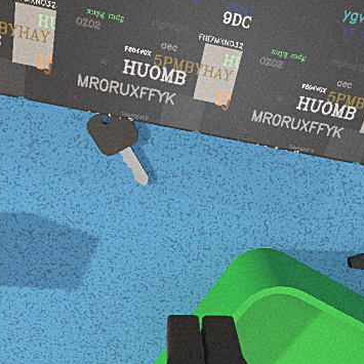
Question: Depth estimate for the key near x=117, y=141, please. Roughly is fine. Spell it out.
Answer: one hundred ninety-five millimetres

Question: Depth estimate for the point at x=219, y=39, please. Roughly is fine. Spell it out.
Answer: one hundred eleven millimetres

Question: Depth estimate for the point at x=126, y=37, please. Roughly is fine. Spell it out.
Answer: one hundred nine millimetres

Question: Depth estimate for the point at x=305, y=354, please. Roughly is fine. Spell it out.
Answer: two hundred fifty-one millimetres

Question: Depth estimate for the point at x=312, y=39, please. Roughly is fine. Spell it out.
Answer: one hundred twelve millimetres

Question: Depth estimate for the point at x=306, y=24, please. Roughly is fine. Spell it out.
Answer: one hundred ten millimetres

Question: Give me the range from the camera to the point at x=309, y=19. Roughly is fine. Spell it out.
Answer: one hundred ten millimetres

